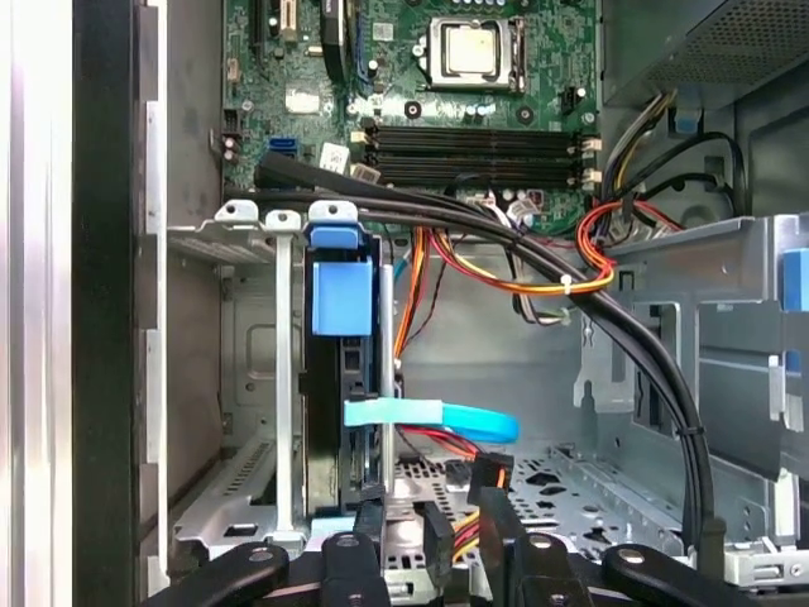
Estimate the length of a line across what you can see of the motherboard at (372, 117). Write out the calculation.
True size ≈ 24.2 cm
Endpoints: (224, 117), (596, 117)
Size in the image = 596 - 224 = 372 px
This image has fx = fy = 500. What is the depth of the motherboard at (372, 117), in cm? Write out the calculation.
Depth = focal length × true size / size in the image = 500 × 24.2 / 372 = 32.5 cm
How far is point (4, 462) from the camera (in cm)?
32.0
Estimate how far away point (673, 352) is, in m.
0.255
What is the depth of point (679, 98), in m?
0.330
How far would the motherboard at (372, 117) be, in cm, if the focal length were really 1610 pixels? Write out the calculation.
Depth = focal length × true size / size in the image = 1610 × 24.2 / 372 = 104.7 cm
